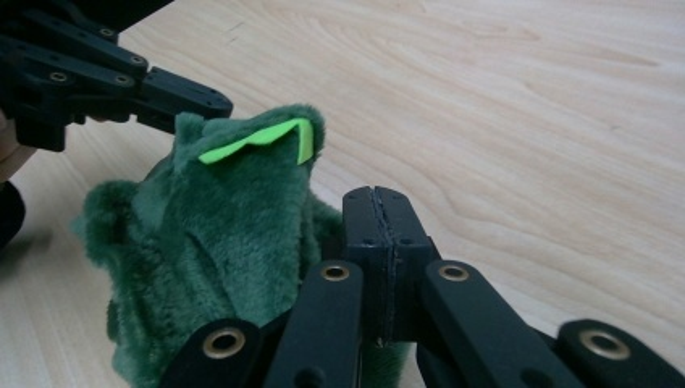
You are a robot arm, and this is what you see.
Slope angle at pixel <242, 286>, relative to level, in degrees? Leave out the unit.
34
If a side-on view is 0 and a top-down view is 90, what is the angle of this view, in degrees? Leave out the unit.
52
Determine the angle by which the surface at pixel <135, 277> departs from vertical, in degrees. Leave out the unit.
60
